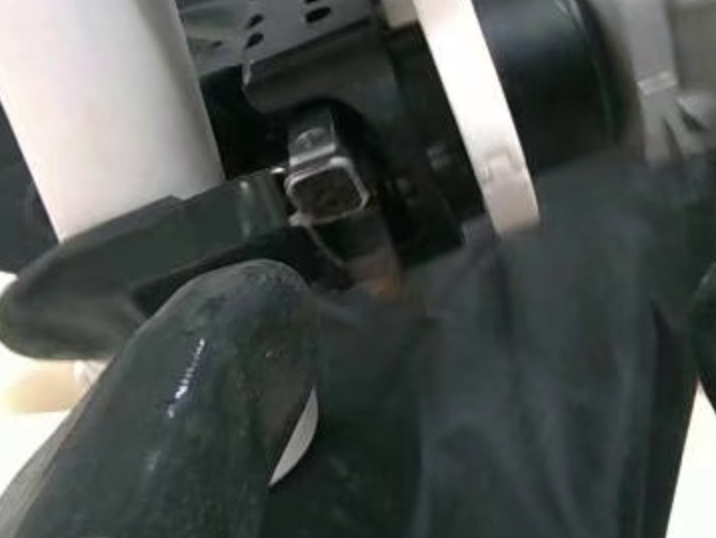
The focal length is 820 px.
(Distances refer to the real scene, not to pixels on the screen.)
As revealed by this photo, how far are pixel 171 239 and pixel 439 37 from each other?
5.6 cm

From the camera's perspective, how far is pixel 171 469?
63 mm

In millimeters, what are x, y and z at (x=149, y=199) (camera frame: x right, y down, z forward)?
(-37, -13, 147)

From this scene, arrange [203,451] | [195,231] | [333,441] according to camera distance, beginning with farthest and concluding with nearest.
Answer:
[333,441], [195,231], [203,451]

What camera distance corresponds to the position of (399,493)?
21.6cm

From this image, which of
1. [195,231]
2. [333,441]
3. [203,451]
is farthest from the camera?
[333,441]

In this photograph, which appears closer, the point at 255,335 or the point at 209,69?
the point at 255,335

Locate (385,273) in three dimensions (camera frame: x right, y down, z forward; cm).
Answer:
(0.5, 0.1, 15.4)

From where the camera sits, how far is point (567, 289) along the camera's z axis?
265mm

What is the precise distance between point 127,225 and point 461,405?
0.405 feet

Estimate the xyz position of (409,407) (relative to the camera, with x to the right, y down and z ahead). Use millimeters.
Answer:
(15, 40, 237)

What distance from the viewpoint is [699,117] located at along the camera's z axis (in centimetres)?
14.8

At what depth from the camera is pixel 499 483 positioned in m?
0.214

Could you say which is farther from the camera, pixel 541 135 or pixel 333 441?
pixel 333 441

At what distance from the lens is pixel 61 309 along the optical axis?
0.149 meters

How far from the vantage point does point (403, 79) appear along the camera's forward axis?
0.460 ft

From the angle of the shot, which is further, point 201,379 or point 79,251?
point 79,251

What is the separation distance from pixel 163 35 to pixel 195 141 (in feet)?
0.063

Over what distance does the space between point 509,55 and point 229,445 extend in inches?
3.79

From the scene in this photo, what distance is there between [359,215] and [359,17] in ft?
0.113

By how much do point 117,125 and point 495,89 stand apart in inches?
2.54

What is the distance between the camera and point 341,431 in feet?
0.765

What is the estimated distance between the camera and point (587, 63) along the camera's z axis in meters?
0.144
